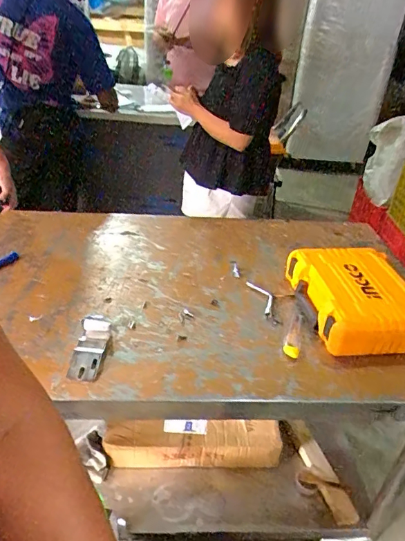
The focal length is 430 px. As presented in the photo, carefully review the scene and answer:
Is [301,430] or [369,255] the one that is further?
[301,430]

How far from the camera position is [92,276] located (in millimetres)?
1107

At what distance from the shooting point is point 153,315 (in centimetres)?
97.7

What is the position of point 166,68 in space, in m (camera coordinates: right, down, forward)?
(-0.214, -1.206, 2.625)

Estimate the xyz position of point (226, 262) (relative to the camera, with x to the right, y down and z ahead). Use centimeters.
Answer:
(6.6, -2.2, 120.9)

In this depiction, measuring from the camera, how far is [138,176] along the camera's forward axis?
218.8 centimetres

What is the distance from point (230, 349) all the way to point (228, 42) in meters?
1.05

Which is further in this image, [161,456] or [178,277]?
[161,456]

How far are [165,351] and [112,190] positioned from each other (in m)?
1.57

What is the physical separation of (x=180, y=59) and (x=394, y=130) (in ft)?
4.01

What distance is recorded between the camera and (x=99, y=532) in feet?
1.14

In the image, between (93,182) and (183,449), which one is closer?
(183,449)

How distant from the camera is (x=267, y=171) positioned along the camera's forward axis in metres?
2.12

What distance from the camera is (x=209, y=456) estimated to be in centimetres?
132.8

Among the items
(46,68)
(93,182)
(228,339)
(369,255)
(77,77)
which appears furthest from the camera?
(93,182)

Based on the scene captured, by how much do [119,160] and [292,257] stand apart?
55.03 inches

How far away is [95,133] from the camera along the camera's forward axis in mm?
2174

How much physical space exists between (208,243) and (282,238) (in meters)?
0.23

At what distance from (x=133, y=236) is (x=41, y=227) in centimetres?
29.5

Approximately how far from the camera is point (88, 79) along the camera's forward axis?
6.730 feet

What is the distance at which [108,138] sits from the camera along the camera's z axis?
7.121 feet

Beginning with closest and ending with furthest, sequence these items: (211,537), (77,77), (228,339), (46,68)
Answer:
(228,339) < (211,537) < (46,68) < (77,77)

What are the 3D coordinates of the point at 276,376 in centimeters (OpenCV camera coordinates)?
(14.9, 21.2, 86.9)
